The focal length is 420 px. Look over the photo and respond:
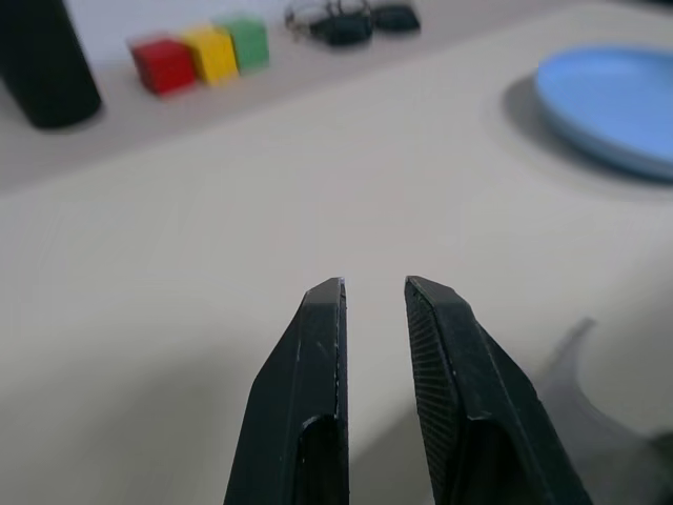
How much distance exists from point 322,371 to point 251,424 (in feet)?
0.042

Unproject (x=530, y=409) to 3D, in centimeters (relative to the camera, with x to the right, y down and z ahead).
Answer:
(2.8, 2.3, 6.1)

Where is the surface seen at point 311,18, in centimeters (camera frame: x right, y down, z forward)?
(-3.2, -29.9, 52.2)

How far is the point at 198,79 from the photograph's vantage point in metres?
0.422

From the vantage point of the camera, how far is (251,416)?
0.062 metres

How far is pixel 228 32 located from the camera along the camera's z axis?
41.8cm

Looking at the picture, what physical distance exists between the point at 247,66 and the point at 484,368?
44.8 cm

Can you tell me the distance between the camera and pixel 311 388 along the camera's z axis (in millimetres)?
62

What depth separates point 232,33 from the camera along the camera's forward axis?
41.9cm

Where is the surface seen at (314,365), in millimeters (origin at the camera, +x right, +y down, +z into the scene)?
(-3, 18, 66)

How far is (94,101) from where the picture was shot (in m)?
0.366

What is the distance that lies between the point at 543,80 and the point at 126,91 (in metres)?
0.404

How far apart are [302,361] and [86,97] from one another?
39.2cm

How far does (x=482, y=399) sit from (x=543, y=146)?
0.309 m

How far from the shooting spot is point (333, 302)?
8.0cm

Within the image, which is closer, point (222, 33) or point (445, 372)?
point (445, 372)

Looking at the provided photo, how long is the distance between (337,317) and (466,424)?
28 millimetres

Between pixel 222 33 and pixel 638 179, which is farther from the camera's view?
pixel 222 33

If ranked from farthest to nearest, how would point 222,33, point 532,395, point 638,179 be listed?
point 222,33 > point 638,179 > point 532,395

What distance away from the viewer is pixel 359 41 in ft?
1.585

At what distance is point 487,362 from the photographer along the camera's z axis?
0.217ft

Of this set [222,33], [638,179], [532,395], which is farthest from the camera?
[222,33]
